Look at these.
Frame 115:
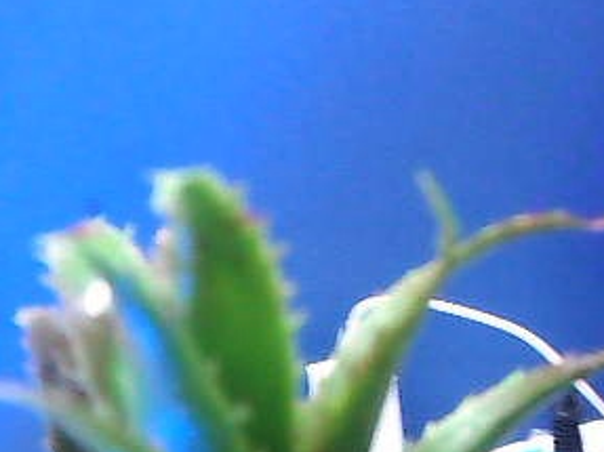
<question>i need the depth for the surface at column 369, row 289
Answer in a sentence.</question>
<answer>The camera's distance to the surface at column 369, row 289 comes out to 51.2 cm.</answer>
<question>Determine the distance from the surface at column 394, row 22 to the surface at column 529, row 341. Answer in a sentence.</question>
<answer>The estimated distance from the surface at column 529, row 341 to the surface at column 394, row 22 is 19.6 cm.</answer>
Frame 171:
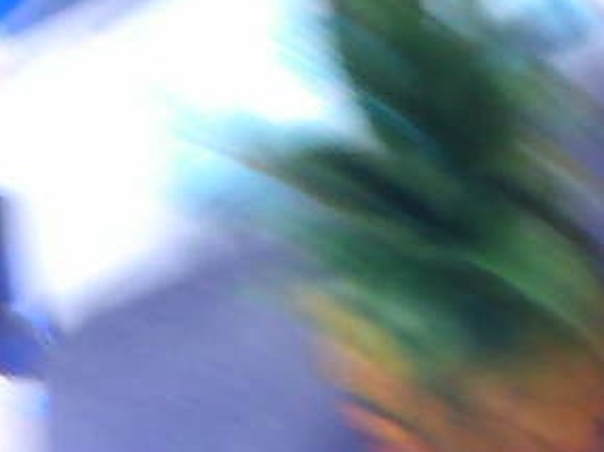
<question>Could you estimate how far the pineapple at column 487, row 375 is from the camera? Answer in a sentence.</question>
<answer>The pineapple at column 487, row 375 lies at roughly 26.9 cm from the camera.</answer>
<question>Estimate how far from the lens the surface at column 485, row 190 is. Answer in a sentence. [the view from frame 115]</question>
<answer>Along the camera's viewing axis, the surface at column 485, row 190 is 52.2 cm out.</answer>
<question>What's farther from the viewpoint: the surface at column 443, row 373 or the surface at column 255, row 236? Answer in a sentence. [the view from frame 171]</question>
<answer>Depth comparison of the surface at column 443, row 373 and the surface at column 255, row 236: the farther is the surface at column 255, row 236.</answer>
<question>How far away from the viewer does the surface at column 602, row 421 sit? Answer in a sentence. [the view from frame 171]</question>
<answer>Looking through the camera, the surface at column 602, row 421 is about 30.1 cm away.</answer>
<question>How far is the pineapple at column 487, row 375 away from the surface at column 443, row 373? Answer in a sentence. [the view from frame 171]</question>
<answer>The Euclidean distance from the pineapple at column 487, row 375 to the surface at column 443, row 373 measures 1.3 cm.</answer>
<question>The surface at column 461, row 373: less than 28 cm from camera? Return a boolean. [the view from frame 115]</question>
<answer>False</answer>
